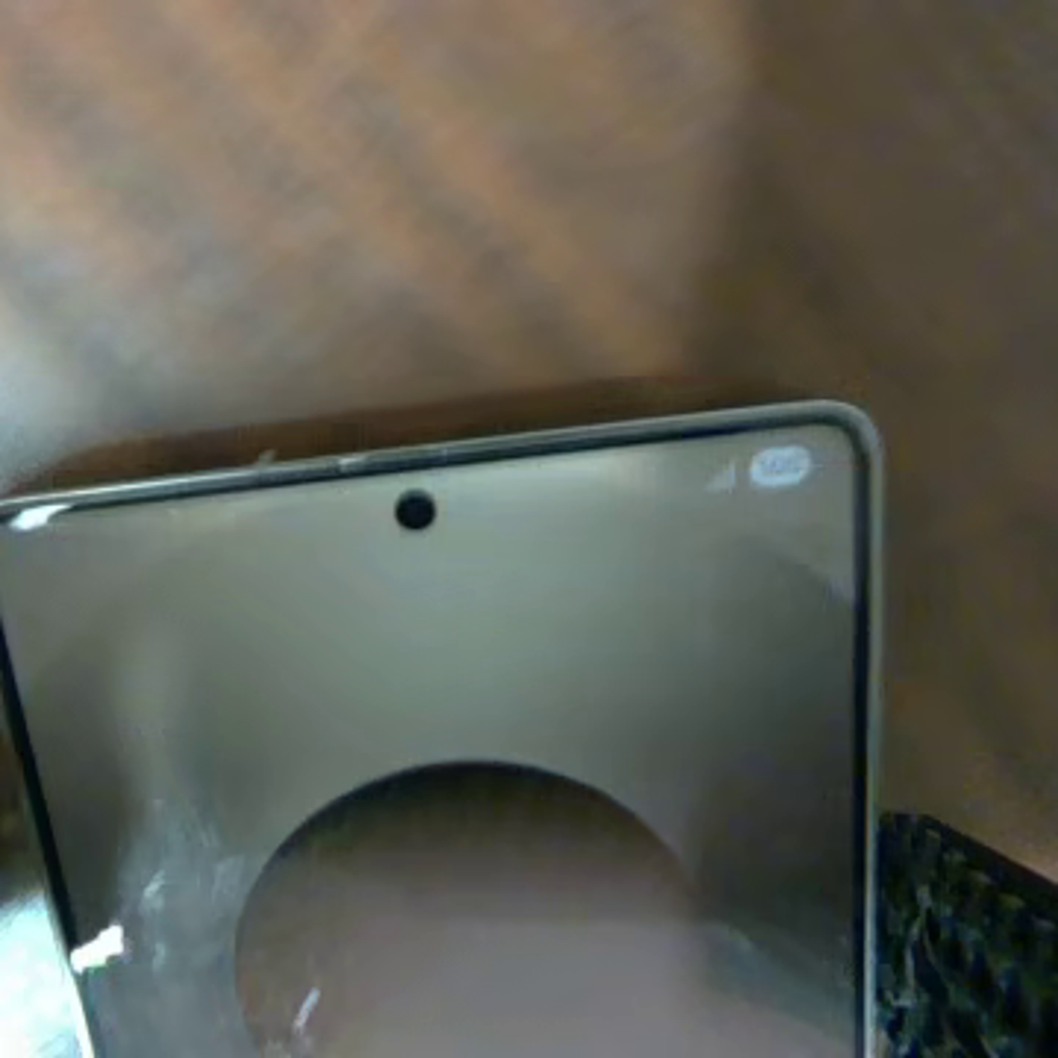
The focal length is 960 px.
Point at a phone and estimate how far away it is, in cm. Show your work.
Pixel: (436, 692)
Edge pixels: (7, 732), (877, 728)
Size in the image = √((877 − 7)² + (732 − 728)²) = 870 px
Physical size ≈ 8.6 cm
Distance from the camera = focal length × physical size / size in the image = 960 × 8.6 / 870 = 9.5 cm
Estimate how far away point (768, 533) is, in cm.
8.9
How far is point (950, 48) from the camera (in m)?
0.08
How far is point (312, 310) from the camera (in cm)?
8.5
